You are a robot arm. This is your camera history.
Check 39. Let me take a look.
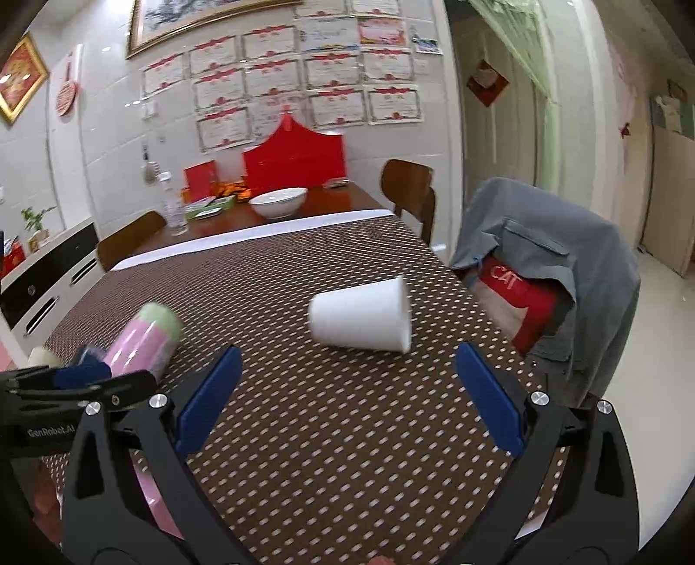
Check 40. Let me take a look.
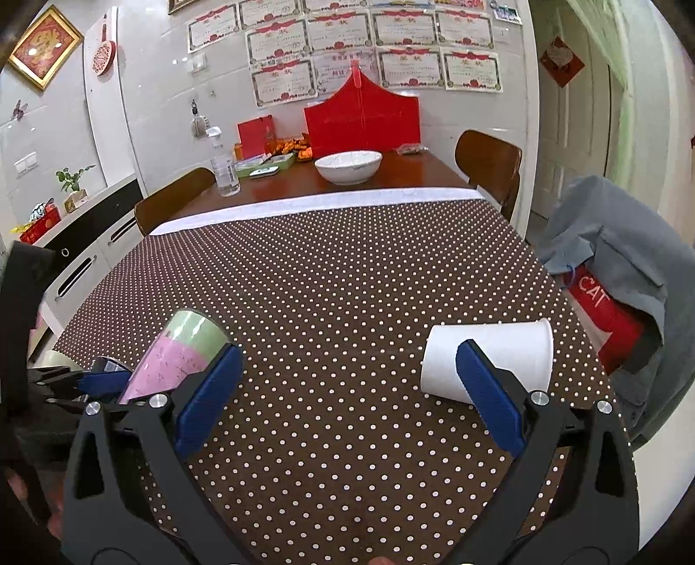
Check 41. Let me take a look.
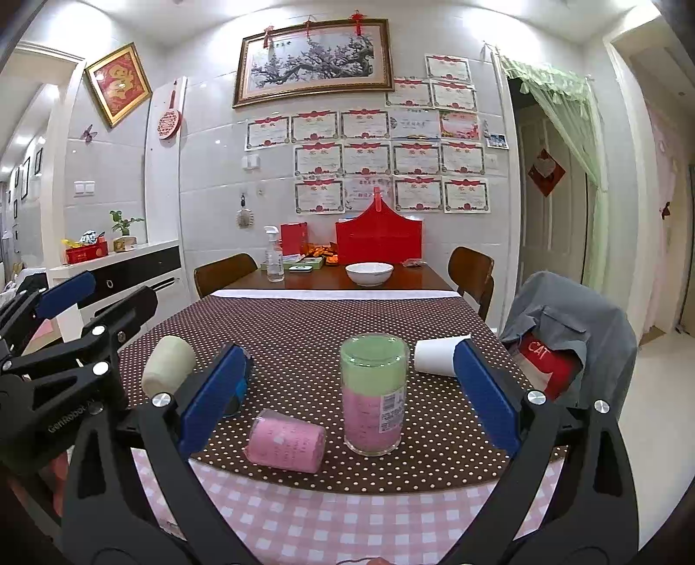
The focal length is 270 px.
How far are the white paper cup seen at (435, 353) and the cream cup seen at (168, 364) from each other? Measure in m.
0.408

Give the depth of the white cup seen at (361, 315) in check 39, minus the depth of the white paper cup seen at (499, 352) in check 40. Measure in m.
0.086

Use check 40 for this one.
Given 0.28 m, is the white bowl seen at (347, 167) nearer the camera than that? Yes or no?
no

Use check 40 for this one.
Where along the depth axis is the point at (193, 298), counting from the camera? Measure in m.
0.329

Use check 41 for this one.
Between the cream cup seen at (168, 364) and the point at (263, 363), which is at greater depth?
point at (263, 363)

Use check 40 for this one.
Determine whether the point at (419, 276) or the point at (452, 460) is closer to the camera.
point at (452, 460)

